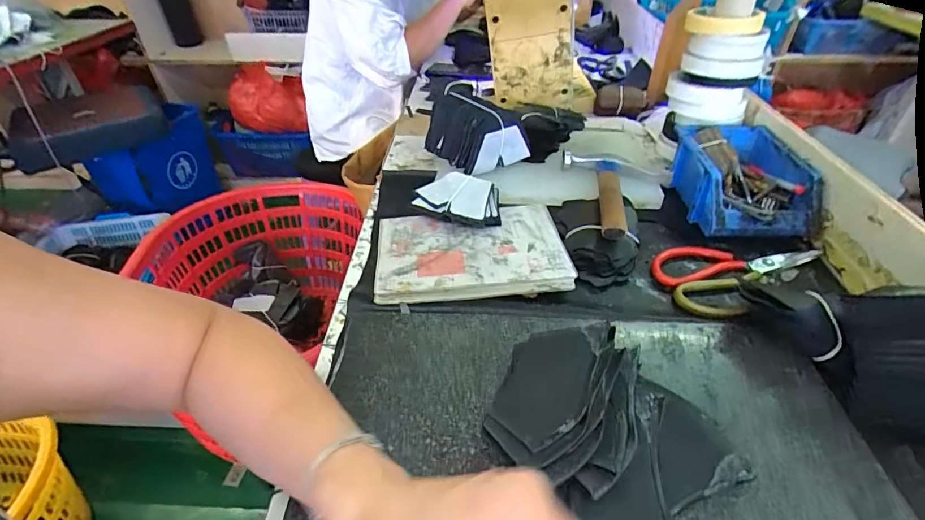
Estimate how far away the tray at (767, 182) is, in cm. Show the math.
Edge pixels: (671, 181), (822, 181)
True size ≈ 18.6 cm
Size in the image = 822 - 671 = 151 px
Focal length ≈ 450 px
Depth = focal length * true size / size in the image = 450 * 18.6 / 151 = 55.4 cm
